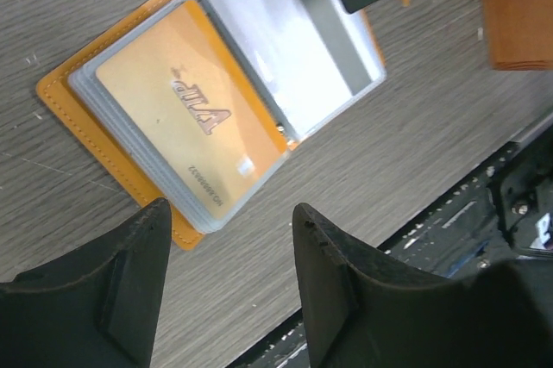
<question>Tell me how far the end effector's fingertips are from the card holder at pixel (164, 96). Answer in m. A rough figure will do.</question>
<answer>0.05 m</answer>
